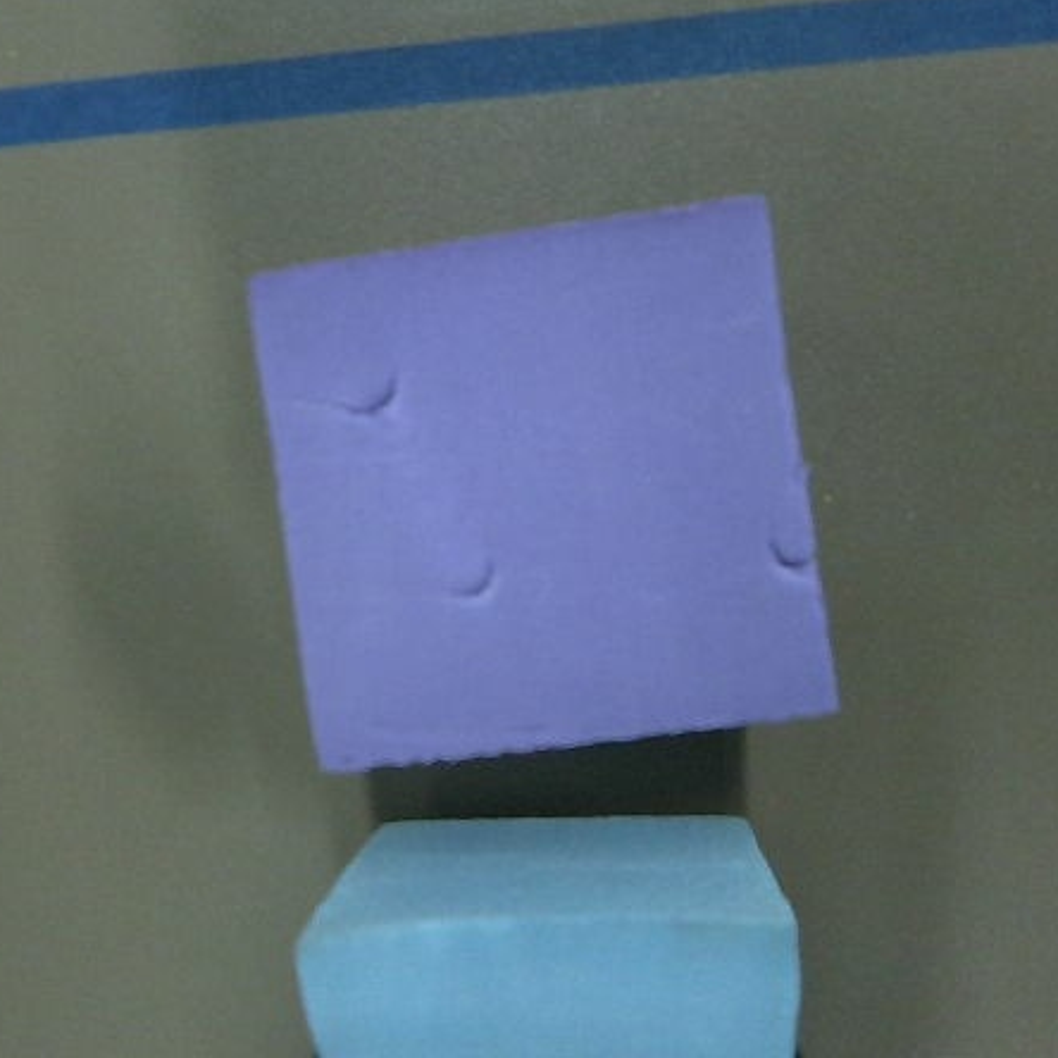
the purple block at <542, 468> grasp width: 60 millimetres
